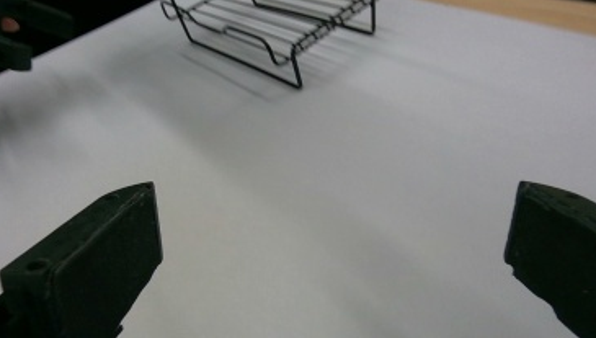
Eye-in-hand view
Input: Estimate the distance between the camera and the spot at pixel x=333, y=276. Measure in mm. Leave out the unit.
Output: 197
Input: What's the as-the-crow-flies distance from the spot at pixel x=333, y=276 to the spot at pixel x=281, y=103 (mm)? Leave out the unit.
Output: 170
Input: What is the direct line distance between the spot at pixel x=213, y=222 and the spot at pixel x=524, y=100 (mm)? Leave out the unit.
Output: 244
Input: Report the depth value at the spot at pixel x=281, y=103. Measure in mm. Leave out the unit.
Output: 315
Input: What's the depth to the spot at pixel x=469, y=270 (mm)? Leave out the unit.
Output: 186
